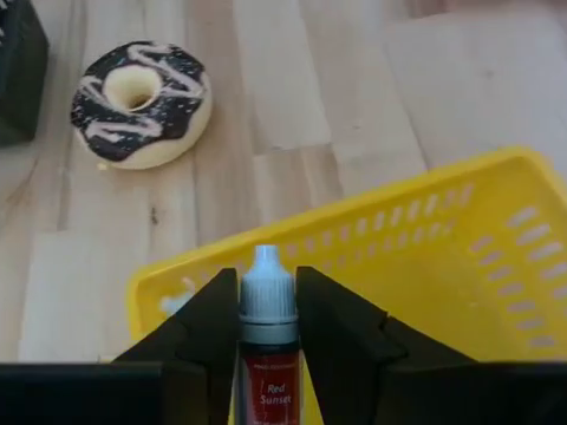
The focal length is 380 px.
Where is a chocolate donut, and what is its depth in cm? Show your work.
Position in the image: (142, 102)
Edges: (72, 105), (210, 105)
Size in pixels = 210 - 72 = 138 px
True size ≈ 7.9 cm
Distance = focal length * true size / size in pixels = 380 * 7.9 / 138 = 21.8 cm
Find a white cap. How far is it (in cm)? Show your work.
Position in the image: (268, 285)
Edges: (241, 285), (294, 285)
Size in pixels = 294 - 241 = 53 px
True size ≈ 1.3 cm
Distance = focal length * true size / size in pixels = 380 * 1.3 / 53 = 9.3 cm
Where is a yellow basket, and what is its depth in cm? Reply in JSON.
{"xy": [467, 246], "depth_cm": 17.2}
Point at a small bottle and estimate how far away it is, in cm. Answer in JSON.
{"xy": [268, 391], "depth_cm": 9.0}
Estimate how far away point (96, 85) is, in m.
0.22
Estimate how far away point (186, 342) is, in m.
0.06
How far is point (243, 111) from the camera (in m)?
0.23
